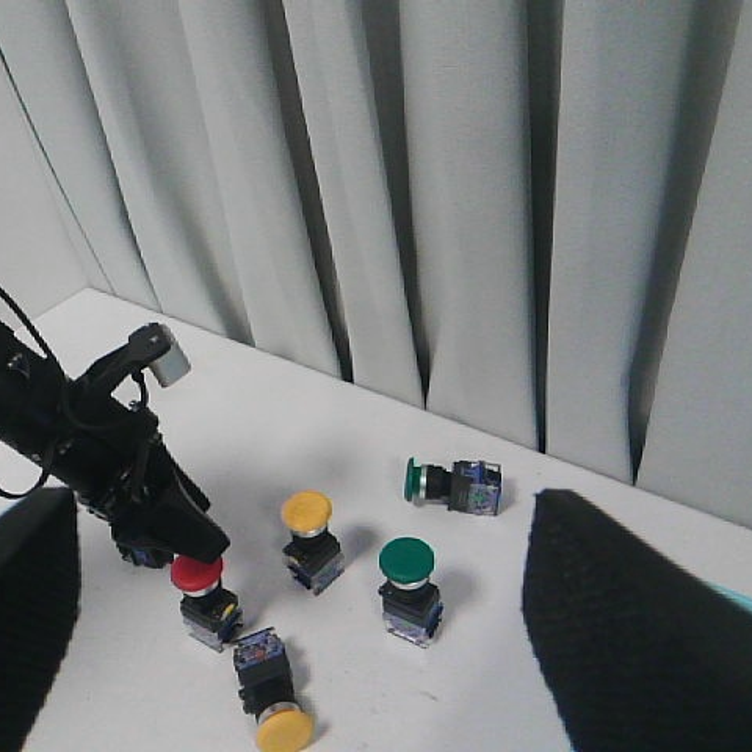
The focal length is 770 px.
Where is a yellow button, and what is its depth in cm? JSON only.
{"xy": [309, 508], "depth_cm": 57.0}
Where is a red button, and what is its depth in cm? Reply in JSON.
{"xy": [193, 575], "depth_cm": 53.9}
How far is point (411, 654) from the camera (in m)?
0.553
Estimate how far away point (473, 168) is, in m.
0.544
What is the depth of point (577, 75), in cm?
46.0
